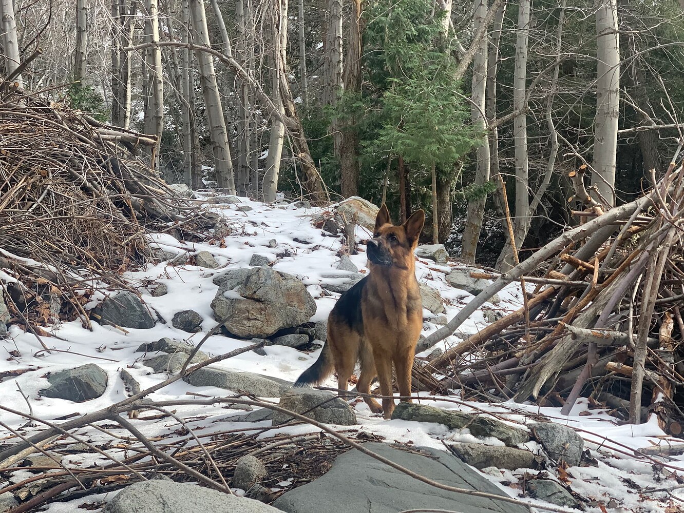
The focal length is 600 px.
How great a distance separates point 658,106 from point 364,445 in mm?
18893

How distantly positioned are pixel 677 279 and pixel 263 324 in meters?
4.30

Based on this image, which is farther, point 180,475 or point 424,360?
point 424,360

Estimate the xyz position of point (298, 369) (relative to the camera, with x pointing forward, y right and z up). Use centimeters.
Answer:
(668, -48, -125)

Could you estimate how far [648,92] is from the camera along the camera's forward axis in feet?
62.2

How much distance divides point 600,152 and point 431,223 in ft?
22.2

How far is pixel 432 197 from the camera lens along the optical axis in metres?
14.6

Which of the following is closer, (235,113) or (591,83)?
(591,83)

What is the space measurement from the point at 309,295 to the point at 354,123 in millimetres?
8618

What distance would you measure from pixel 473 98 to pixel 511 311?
9.70 metres

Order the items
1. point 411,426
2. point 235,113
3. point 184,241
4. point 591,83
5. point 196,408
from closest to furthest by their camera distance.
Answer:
1. point 411,426
2. point 196,408
3. point 184,241
4. point 591,83
5. point 235,113

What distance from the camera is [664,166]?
733 inches

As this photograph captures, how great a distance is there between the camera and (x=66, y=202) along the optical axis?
761 centimetres

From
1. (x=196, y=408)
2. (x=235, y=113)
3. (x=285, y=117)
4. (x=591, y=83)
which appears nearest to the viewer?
(x=196, y=408)

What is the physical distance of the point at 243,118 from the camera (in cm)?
2423

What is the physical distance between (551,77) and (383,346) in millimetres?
17525

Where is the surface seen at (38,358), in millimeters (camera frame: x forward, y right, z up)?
(5965, -3004, -1010)

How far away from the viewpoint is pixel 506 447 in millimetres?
3555

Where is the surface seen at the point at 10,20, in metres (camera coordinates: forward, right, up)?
(8.70, -4.79, 3.42)

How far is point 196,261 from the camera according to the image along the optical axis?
843 cm

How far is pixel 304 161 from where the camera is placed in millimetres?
13984

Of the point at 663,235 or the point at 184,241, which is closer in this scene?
the point at 663,235

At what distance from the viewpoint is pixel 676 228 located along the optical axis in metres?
4.77
